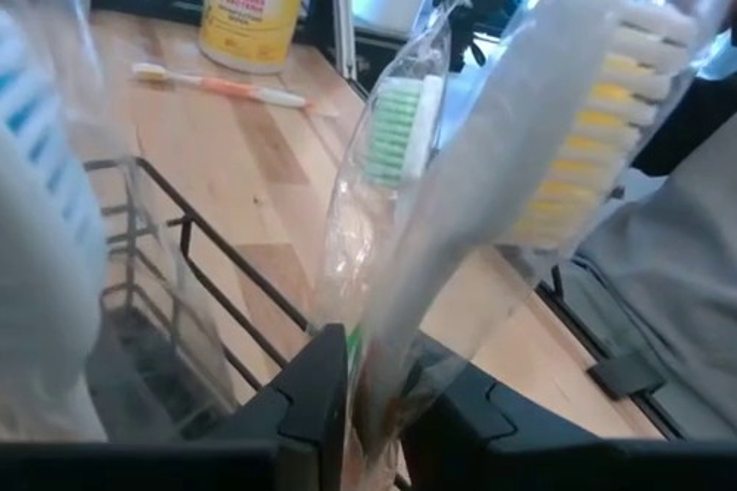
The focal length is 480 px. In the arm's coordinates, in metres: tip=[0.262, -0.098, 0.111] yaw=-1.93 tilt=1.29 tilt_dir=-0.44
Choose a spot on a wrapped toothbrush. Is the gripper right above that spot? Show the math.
Wrapped toothbrush: at (584, 145)
Going straight down, the gripper lands: below the picture
Offset right in the picture ≈ 0.008 m
Offset up in the picture ≈ -0.021 m (measured in the arm's xy plane; from this camera angle, the point appears above the landing spot)
Picture right, in the arm's axes = (cos(yaw), sin(yaw)) = (cos(-1.93), sin(-1.93)) = (-0.352, -0.936)
Picture up, in the arm's axes = (-sin(yaw), cos(yaw)) = (0.936, -0.352)
Move = offset right × picture right + offset up × picture up = 0.008 × (-0.352, -0.936) + (-0.021) × (0.936, -0.352) = (-0.022, 0.000) m
Target = tip + move = (0.262, -0.098) + (-0.022, 0.000) = (0.240, -0.098) m
Distance to move = √((-0.022)² + 0.000²) = 0.022 m
Lined up (within 0.02 m)? 0.022 ≥ 0.02, so no
